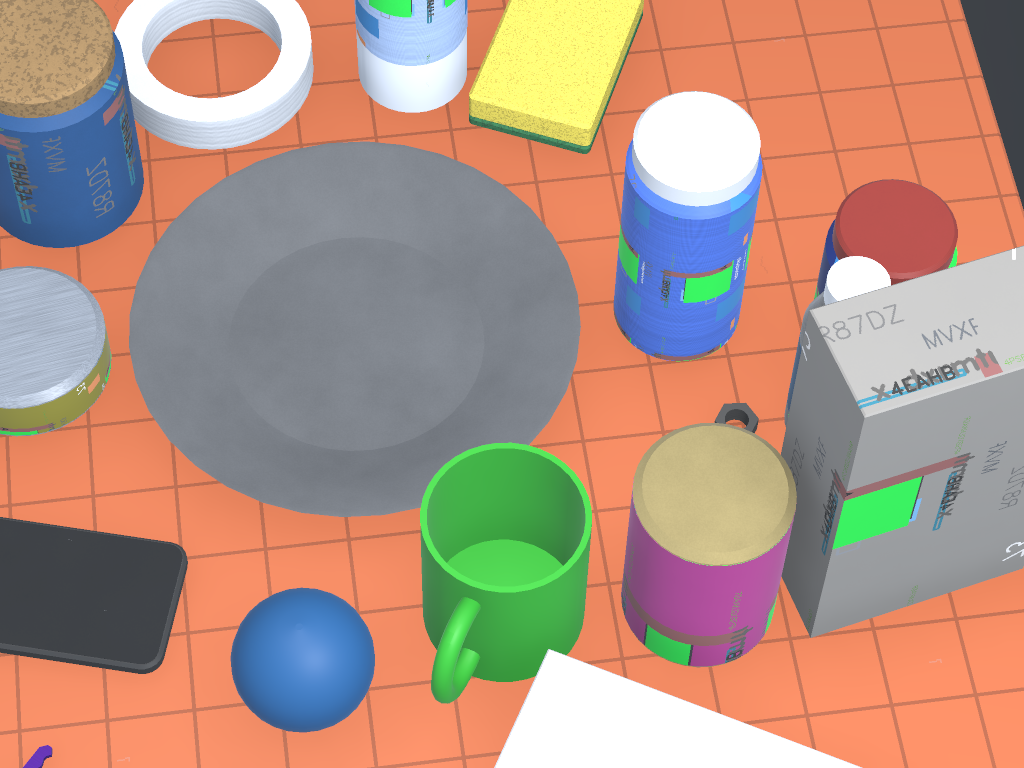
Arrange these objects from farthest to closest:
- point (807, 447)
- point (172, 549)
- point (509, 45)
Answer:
point (509, 45), point (172, 549), point (807, 447)

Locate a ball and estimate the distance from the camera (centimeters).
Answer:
(302, 660), 117.5 centimeters

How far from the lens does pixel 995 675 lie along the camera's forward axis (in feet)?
4.090

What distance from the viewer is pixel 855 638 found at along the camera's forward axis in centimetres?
125.6

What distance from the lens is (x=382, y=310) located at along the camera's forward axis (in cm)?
134.9

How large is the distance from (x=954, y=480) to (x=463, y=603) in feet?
0.743

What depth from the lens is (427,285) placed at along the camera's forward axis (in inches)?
53.46

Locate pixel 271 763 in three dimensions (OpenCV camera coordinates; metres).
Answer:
(-0.112, 0.177, 1.217)

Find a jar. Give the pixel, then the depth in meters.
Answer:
(686,225), 1.234 meters

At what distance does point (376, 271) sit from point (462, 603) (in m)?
0.250

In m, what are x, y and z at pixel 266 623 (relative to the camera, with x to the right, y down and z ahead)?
(-0.111, 0.109, 1.185)

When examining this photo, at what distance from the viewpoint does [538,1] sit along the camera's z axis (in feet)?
4.709

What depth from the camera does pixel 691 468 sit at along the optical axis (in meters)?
1.178

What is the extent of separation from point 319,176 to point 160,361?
14.0 cm

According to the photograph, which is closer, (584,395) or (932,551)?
(932,551)

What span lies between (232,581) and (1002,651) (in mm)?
373

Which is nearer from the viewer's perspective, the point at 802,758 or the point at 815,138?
the point at 802,758

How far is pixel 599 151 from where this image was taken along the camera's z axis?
1.412m

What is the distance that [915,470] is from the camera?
1.143 metres
